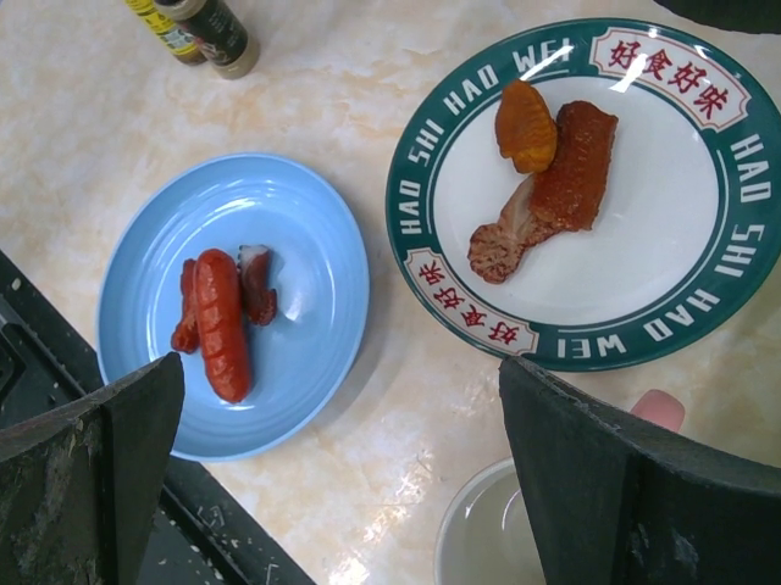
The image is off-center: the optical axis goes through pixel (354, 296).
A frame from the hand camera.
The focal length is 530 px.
<question>State the position of the black-lidded jar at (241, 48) relative to the fingertips of the gripper as x, y, z values in metres, with the camera axes being x right, y down, z forward.</question>
<answer>(-0.080, -0.204, 0.238)</answer>
